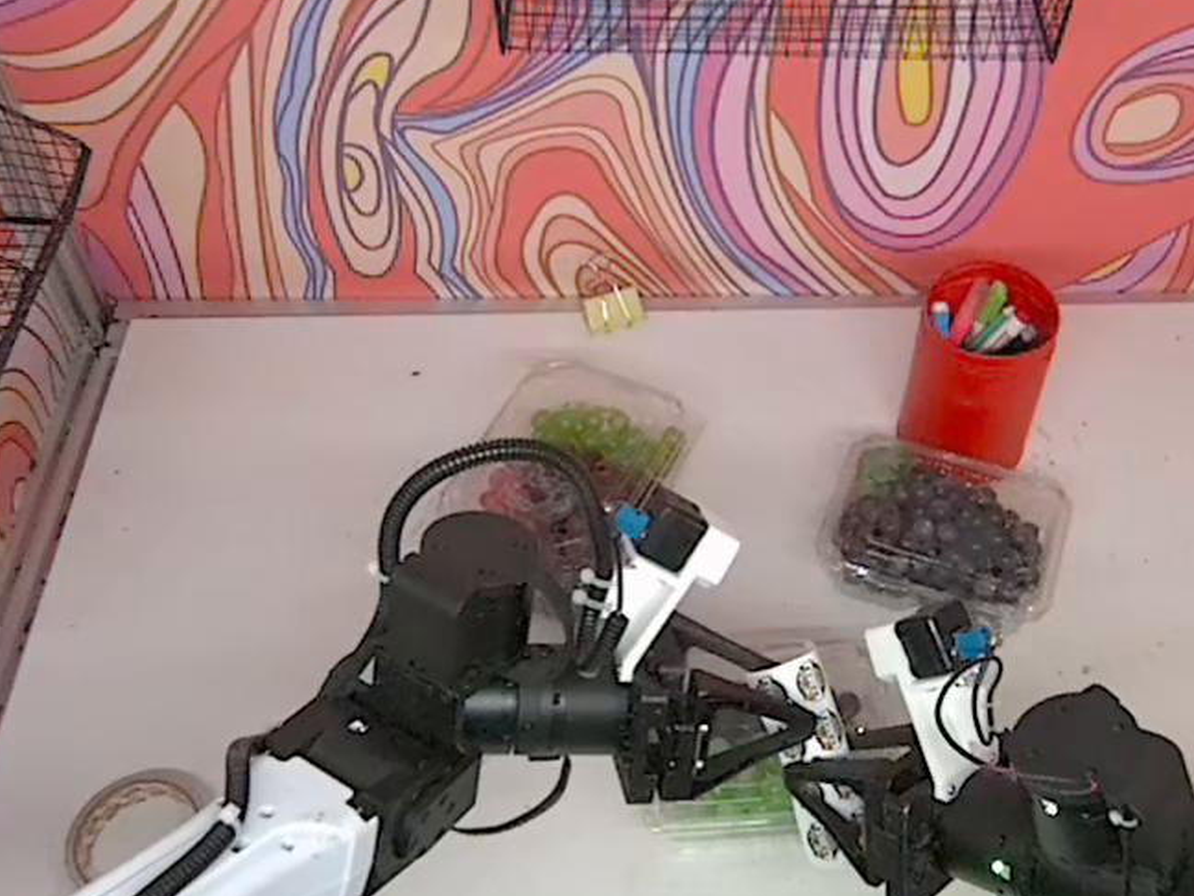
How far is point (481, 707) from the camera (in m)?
0.67
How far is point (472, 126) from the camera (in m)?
1.12
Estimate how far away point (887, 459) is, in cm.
105.2
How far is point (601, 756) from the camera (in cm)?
69.2
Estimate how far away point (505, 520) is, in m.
0.66
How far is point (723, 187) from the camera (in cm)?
118.2
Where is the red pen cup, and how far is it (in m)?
(983, 334), 1.069 m
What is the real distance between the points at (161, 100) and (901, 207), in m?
0.63
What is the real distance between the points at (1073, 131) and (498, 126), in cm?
48.3
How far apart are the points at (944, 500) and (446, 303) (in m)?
0.52
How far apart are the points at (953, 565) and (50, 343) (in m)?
0.82
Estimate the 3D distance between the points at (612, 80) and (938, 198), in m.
0.31
